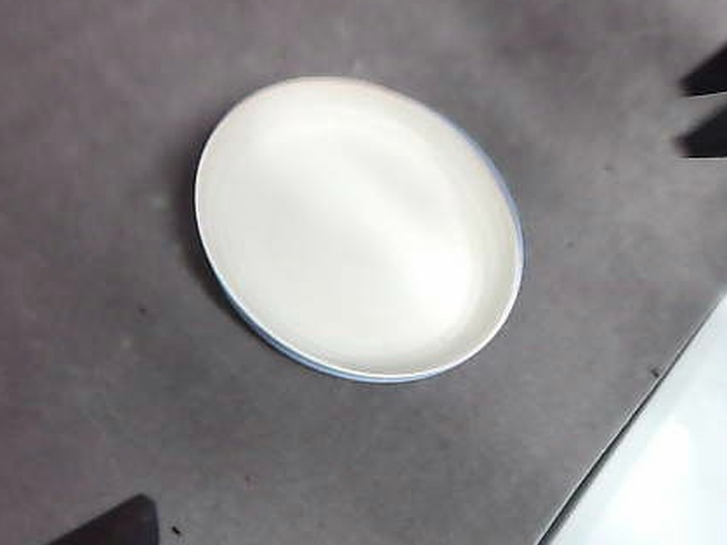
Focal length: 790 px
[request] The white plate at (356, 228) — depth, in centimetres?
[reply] 50.7
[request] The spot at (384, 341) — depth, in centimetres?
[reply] 47.6
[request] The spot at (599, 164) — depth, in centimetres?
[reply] 58.9
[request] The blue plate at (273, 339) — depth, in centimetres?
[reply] 44.9
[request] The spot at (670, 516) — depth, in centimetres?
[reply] 47.7
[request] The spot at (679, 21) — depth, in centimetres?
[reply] 67.6
